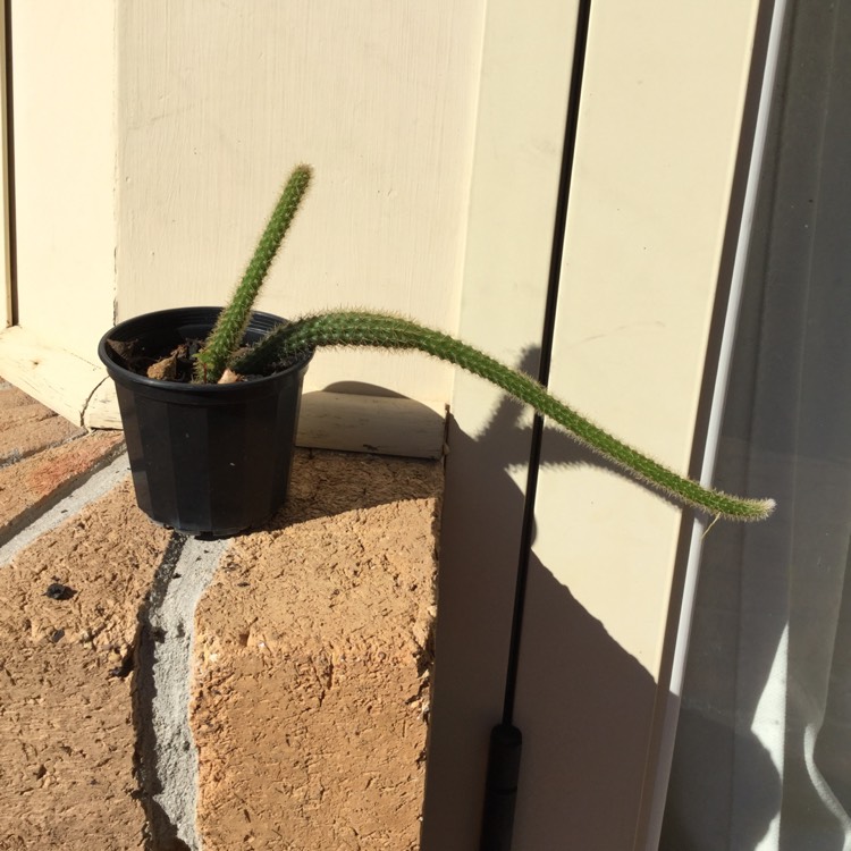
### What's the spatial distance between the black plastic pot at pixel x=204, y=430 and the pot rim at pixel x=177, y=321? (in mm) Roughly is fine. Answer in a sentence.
They're about 92mm apart.

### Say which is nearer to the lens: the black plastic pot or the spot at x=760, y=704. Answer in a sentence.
The black plastic pot is in front.

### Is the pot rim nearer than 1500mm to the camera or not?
Yes

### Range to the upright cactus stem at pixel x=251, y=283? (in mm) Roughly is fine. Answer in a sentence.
It's roughly 644mm from the lens.

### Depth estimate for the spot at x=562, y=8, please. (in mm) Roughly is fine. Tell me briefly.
About 698mm from the camera.

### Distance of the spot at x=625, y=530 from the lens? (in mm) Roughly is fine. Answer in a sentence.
I'd say 773mm.

